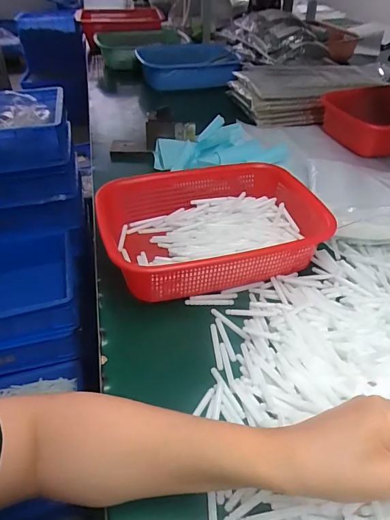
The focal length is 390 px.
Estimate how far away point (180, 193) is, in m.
0.493
